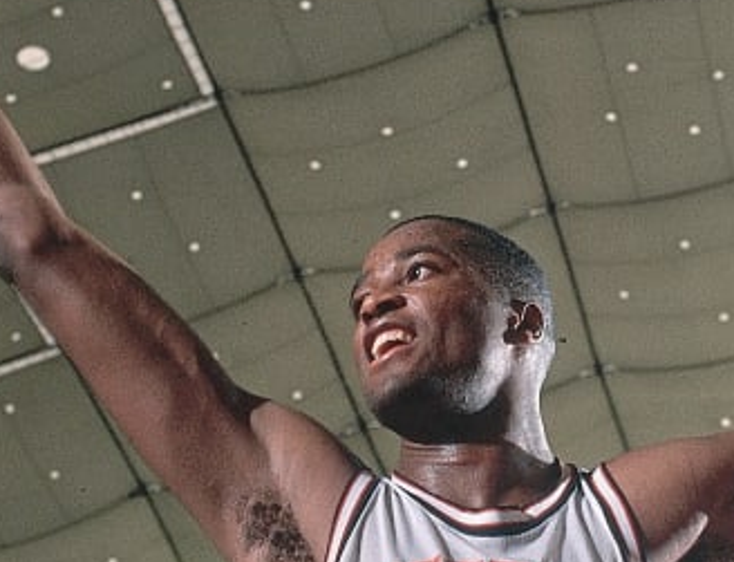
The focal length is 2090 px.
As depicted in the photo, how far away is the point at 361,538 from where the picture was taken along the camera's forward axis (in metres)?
3.61

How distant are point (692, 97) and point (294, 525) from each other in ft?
40.6

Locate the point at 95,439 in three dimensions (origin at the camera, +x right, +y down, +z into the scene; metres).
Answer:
(-2.29, 1.34, 17.71)

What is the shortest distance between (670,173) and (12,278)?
1262cm

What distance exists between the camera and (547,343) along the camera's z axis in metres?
4.06

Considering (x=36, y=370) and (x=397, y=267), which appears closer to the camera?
(x=397, y=267)

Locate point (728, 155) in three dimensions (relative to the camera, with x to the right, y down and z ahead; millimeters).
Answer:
(2792, -970, 16063)

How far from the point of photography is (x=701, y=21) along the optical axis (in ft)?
50.1

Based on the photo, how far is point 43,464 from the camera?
1773cm

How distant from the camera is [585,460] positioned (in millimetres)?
18227

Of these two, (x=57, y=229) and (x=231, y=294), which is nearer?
(x=57, y=229)

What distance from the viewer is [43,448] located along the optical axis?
17.6 meters

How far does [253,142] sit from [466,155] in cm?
163

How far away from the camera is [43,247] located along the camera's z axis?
383 centimetres

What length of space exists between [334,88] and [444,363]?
1179cm

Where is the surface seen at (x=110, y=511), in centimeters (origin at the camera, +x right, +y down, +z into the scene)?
(-222, 200, 1815)

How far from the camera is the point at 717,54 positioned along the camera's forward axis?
1547cm

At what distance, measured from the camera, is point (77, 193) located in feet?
52.2

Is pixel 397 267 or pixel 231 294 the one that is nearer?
pixel 397 267

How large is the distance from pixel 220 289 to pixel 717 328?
4113 millimetres

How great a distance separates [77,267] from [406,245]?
0.63m
